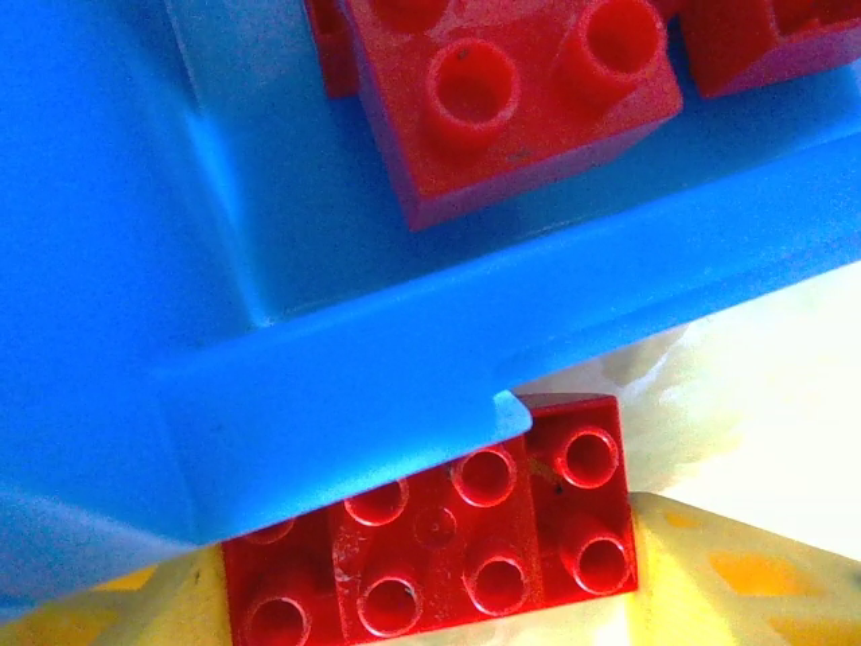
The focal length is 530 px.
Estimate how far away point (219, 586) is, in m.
0.080
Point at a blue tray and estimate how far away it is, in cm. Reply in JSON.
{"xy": [237, 349], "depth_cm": 4.3}
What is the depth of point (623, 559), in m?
0.080
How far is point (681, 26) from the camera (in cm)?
9.7
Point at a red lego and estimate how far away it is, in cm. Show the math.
Pixel: (518, 525)
Edges: (226, 565), (626, 485)
Apparent size = sqrt((626 - 226)^2 + (565 - 485)^2) = 408 px
Physical size: about 6.3 cm
Distance = focal length * physical size / apparent size = 530 * 6.3 / 408 = 8.2 cm
